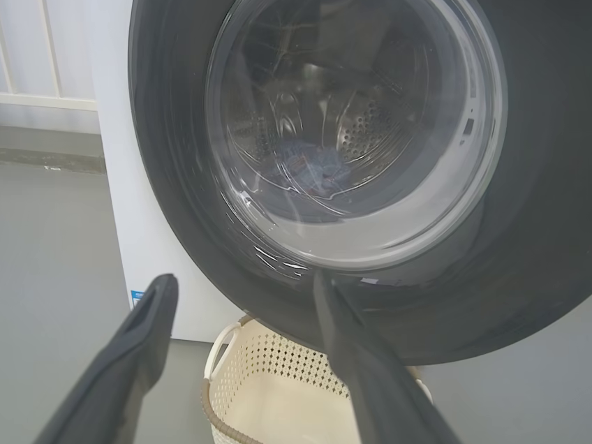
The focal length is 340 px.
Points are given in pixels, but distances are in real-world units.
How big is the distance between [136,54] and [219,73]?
0.320 ft

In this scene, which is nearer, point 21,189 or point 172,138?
point 172,138

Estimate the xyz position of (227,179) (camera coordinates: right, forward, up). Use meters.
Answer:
(-0.097, 0.472, 0.060)

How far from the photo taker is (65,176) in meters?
1.116

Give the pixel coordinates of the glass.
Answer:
(315,173)

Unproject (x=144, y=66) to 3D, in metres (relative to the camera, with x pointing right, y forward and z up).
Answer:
(-0.169, 0.360, 0.174)

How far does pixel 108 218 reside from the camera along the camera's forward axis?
3.105ft

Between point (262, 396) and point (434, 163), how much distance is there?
0.460m

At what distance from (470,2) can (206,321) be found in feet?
1.920

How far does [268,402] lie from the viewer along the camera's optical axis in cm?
57.3

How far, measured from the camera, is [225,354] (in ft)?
1.614

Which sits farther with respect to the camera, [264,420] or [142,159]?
[264,420]

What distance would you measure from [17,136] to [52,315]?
0.851m

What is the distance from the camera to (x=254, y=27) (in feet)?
1.277

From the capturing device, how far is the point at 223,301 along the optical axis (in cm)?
57.7

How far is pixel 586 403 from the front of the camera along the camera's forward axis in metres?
0.669

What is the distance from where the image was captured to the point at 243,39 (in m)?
0.394

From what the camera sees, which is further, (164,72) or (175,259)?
(175,259)
